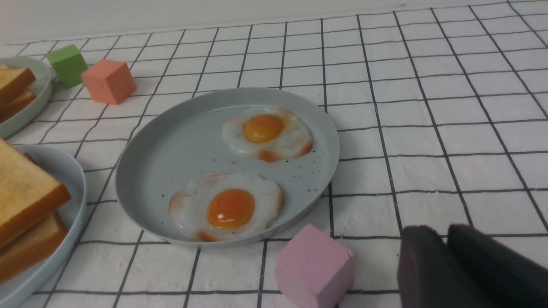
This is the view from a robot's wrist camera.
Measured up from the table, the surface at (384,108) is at 0.0cm.
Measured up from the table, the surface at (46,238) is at 1.8cm.
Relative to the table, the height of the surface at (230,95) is 1.6cm.
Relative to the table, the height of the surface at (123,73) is 2.5cm.
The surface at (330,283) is 3.3cm above the table.
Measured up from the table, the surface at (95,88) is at 1.8cm.
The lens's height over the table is 23.1cm.
